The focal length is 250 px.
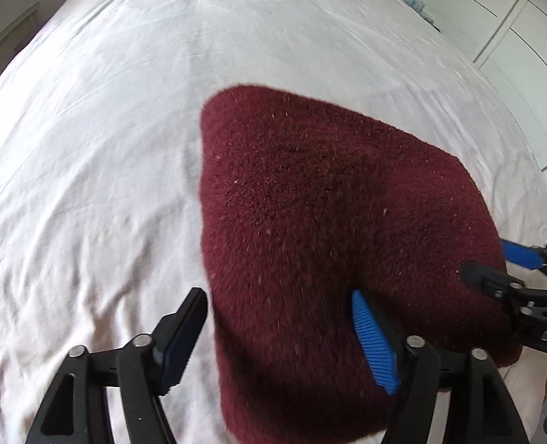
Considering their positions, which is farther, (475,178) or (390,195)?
(475,178)

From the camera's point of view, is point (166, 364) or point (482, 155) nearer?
point (166, 364)

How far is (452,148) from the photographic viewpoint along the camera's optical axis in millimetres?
302

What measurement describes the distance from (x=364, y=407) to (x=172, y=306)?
148 millimetres

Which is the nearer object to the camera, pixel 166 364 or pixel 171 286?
pixel 166 364

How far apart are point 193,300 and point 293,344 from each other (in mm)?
51

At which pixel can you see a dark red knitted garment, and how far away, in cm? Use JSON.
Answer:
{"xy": [328, 213], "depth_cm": 13.0}

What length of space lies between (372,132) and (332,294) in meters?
0.12

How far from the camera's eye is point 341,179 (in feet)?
0.46

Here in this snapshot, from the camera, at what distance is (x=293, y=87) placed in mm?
290

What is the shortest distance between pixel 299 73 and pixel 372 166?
23.6 centimetres

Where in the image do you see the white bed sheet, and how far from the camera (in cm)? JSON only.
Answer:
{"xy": [76, 181], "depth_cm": 18.9}

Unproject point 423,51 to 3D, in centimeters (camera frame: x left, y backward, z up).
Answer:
(-41.3, -46.2, 47.6)

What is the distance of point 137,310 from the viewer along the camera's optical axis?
16.1 cm

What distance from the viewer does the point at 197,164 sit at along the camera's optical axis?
0.695ft

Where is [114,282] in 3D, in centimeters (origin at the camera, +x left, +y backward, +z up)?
(12.9, -16.5, -4.8)

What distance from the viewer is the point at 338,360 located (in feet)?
0.34

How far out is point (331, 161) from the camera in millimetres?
142

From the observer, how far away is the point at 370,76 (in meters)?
0.34
